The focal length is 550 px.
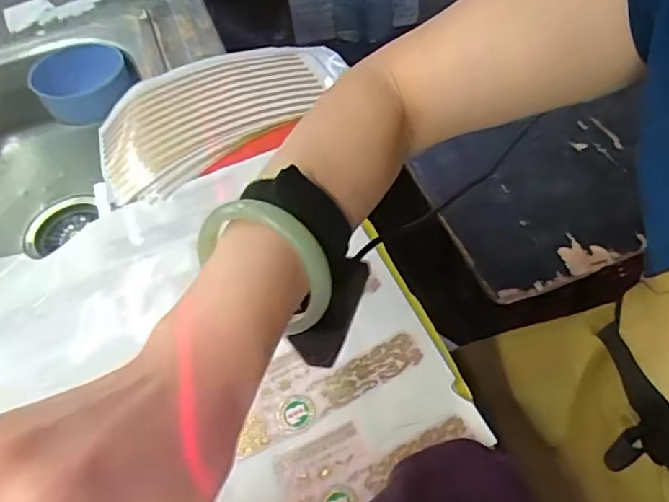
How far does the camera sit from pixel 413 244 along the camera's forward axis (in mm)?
997

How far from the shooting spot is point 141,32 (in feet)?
2.33

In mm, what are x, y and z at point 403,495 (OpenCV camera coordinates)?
(39, 137, 316)

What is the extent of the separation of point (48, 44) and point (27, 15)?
88 mm

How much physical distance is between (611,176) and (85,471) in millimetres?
1066

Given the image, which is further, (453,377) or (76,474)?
(453,377)

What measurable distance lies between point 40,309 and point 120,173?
15.5 cm

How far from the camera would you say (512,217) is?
1026mm

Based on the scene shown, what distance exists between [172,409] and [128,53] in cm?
60.3

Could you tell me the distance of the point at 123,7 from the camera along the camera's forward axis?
29.87 inches

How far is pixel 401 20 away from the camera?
199.3 cm

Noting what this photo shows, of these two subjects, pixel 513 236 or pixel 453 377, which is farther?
pixel 513 236

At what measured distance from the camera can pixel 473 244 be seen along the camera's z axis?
94.4cm

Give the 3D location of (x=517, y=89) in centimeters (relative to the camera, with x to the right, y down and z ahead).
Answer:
(9.8, -8.7, 28.7)

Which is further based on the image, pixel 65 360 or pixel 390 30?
pixel 390 30

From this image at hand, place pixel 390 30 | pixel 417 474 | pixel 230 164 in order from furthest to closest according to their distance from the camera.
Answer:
pixel 390 30 > pixel 230 164 > pixel 417 474

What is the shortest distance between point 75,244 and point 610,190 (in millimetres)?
895

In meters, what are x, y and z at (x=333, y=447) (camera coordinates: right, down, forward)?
(0.000, 0.127, 0.367)

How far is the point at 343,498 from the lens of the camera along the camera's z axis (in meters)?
0.35

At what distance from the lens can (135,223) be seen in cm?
50.0

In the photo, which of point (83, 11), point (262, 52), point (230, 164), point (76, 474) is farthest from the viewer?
point (83, 11)

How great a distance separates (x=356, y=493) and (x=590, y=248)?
0.71m

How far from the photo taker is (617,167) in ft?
3.33
